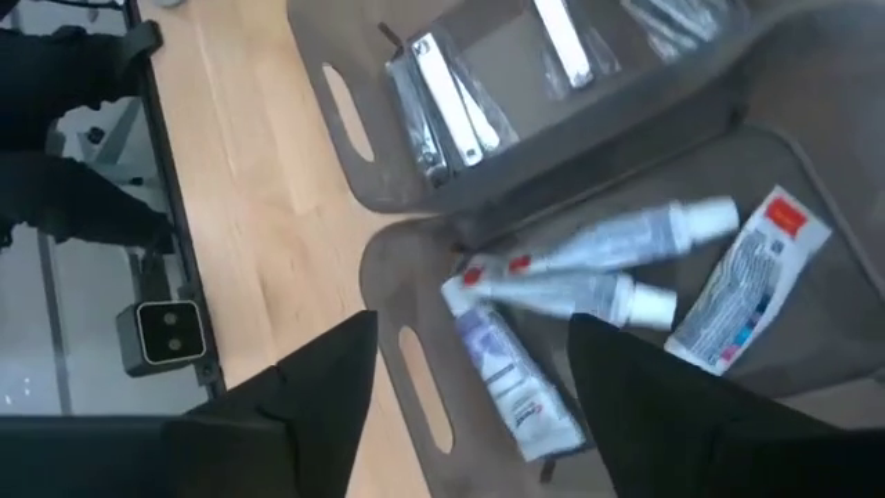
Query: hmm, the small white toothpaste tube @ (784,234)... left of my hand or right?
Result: Right.
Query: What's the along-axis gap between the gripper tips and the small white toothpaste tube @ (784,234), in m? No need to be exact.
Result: 0.08 m.
